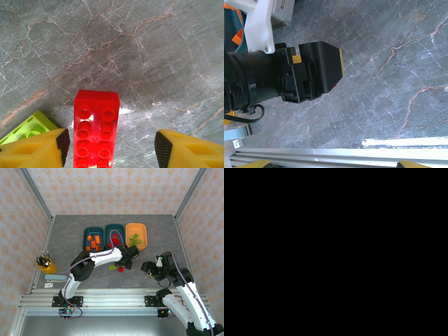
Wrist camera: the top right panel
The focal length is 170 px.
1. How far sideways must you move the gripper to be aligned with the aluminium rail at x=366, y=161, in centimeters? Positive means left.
-5.8
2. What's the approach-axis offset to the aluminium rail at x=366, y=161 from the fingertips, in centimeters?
15.3
